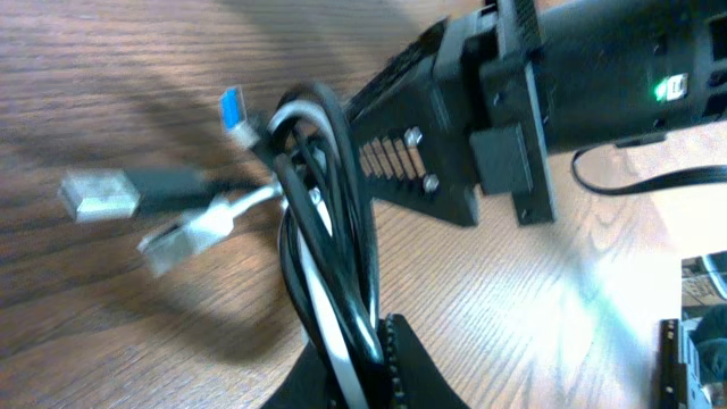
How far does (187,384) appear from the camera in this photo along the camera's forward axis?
0.141 meters

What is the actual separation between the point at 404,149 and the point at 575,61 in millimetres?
61

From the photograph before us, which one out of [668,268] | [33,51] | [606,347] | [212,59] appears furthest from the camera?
[668,268]

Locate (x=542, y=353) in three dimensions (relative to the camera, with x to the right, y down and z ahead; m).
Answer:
(0.150, 0.127, 0.312)

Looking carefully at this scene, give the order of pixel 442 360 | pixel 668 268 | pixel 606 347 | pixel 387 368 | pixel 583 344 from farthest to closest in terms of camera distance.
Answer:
pixel 668 268, pixel 606 347, pixel 583 344, pixel 442 360, pixel 387 368

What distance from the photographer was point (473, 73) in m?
0.113

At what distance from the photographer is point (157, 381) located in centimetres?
13.5

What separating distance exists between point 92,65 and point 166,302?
108mm

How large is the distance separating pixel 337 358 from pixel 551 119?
10.6 cm

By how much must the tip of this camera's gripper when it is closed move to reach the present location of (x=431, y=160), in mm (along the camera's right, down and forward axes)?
(23, -49, 30)

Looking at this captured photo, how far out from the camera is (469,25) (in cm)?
14.2

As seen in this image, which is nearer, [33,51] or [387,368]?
[387,368]

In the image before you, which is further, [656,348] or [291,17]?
[656,348]

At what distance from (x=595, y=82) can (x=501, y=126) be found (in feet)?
0.124

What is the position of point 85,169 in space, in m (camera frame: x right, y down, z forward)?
(-0.110, -0.014, 0.143)

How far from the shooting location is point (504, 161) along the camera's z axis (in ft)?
0.369

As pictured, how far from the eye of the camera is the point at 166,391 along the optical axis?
136mm

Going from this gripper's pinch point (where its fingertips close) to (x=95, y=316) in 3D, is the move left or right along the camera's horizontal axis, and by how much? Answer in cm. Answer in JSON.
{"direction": "left", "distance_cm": 9.6}

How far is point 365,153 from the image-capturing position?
0.141m

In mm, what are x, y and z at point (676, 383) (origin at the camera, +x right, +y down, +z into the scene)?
(385, 222, 453)

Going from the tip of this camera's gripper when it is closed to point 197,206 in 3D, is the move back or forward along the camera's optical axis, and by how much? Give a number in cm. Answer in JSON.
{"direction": "forward", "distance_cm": 4.0}

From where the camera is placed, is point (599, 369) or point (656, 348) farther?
point (656, 348)

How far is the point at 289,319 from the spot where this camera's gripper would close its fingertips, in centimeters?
9.2

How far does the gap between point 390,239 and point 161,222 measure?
5.27 inches

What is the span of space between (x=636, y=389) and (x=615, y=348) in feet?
0.170

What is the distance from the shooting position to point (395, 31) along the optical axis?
33.9 cm

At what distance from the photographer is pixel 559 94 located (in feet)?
0.397
